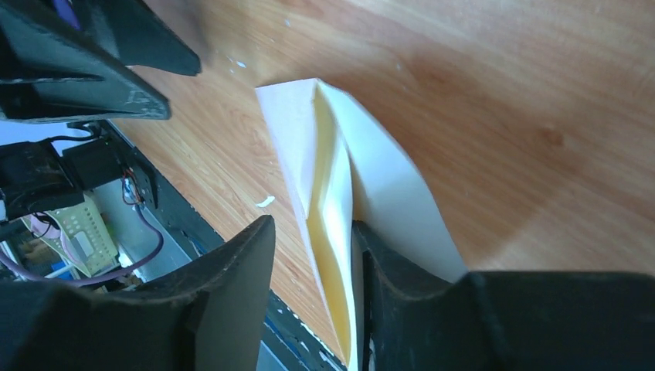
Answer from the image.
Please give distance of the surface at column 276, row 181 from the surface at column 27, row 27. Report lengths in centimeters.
Roughly 15 centimeters.
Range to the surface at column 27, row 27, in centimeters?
Around 15 centimeters.
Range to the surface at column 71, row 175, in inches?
It's 17 inches away.
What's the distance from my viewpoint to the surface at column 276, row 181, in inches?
I'd estimate 10 inches.
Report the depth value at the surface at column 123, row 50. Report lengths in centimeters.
Estimated at 22 centimeters.
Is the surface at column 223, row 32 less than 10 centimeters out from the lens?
nope
